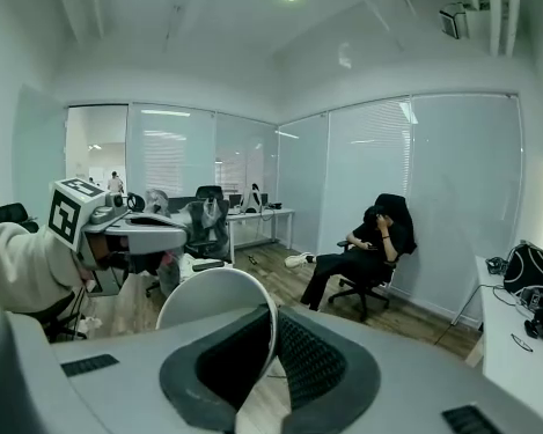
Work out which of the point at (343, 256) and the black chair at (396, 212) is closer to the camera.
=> the point at (343, 256)
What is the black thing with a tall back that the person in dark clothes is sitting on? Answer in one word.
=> Chair
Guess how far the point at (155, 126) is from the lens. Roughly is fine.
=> 2.1 m
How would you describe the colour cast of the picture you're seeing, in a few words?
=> Slightly greenish and muted
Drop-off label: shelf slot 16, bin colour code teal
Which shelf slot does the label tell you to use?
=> Shelf slot 16
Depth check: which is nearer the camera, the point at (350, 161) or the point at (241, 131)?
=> the point at (350, 161)
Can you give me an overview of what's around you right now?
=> I'm in an office-like room with pale walls, glass panels with blinds and a wood-look floor. Someone in dark clothes sits to the right with a hand raised to their face, and desks with equipment stand along the sides. My gripper's dark textured fingers are in front, with a round white object just beyond them, and a device bearing a black-and-white square marker is on the left.
